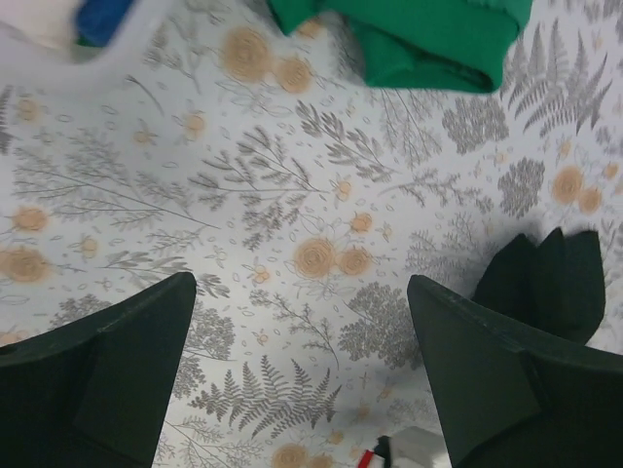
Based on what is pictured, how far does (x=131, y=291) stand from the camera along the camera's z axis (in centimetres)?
32.8

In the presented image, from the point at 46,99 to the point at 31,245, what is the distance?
0.368ft

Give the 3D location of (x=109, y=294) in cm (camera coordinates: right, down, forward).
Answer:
(-16.6, 4.9, 32.4)

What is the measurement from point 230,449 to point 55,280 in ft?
0.803

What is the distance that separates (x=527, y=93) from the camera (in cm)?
36.3

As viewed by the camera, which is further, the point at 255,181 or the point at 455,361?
the point at 255,181

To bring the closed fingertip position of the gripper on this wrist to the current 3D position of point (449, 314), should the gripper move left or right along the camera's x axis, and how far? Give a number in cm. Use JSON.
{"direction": "right", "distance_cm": 4.3}

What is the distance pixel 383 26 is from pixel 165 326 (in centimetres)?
24.4

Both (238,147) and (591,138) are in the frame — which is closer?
(238,147)

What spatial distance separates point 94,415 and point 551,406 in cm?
8.9

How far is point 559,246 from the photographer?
1.274 ft

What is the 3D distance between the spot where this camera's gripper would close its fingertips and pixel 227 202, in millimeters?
193

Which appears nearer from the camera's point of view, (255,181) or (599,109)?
(255,181)

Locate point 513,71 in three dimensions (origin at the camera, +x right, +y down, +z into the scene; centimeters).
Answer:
(19.6, -15.5, 35.3)

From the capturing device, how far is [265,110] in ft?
1.020

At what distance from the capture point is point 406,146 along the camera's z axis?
350 millimetres

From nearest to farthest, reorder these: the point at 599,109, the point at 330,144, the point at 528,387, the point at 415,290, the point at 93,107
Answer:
1. the point at 528,387
2. the point at 415,290
3. the point at 93,107
4. the point at 330,144
5. the point at 599,109

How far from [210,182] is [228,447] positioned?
0.278m

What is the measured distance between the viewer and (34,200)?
11.39 inches

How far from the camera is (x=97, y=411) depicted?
0.270ft

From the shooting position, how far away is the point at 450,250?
394 mm

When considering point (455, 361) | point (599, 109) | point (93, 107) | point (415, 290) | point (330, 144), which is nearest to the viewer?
point (455, 361)

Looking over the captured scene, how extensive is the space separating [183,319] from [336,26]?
268 millimetres

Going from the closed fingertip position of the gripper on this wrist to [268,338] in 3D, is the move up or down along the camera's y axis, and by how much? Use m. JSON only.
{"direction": "down", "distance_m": 0.081}

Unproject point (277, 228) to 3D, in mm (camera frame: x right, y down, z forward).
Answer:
(-23, -8, 343)

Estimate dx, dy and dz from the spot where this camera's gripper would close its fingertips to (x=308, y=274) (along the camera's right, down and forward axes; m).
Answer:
(0.005, 0.017, 0.214)

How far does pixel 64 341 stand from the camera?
0.080 m
